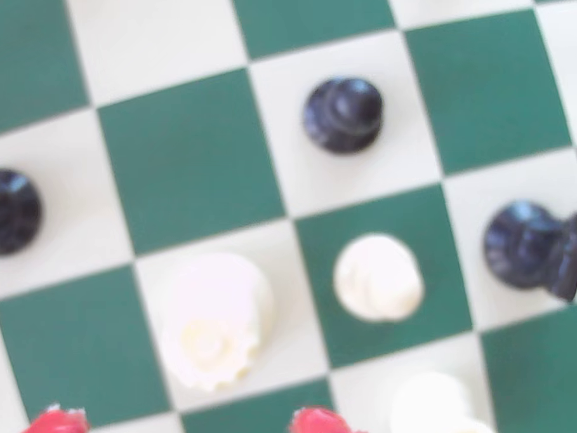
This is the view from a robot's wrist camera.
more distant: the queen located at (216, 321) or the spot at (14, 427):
The spot at (14, 427).
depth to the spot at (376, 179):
18.4 cm.
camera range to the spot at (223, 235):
18.3 cm.
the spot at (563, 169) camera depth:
18.6 cm.
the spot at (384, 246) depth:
17.6 cm.
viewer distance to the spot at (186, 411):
18.2 cm.
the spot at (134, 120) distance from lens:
18.1 cm.
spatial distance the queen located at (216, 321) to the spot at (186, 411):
5.7 cm.
